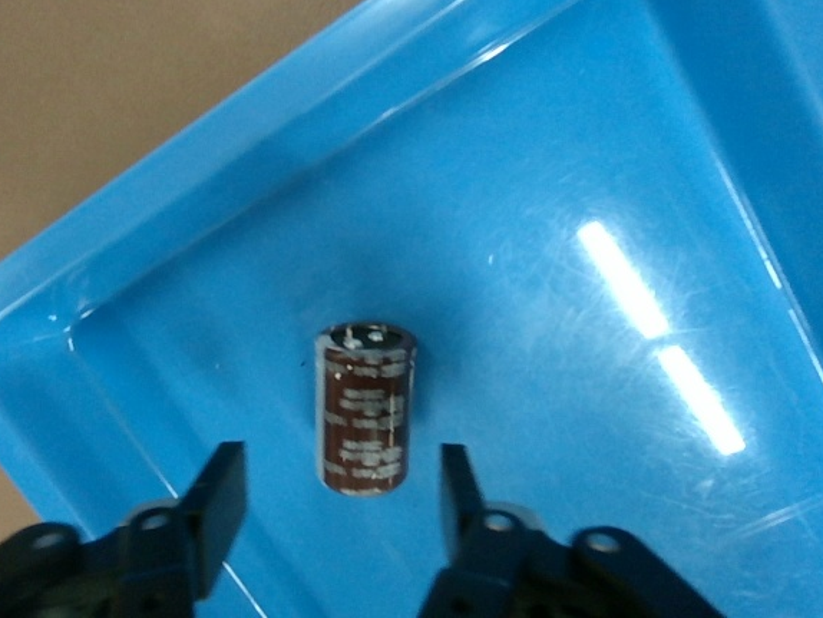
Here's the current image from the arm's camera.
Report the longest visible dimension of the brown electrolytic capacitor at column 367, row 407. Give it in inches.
~1.9 inches

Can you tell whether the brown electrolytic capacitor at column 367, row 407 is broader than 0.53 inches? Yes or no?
yes

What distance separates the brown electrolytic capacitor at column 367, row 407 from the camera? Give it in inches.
~6.0 inches

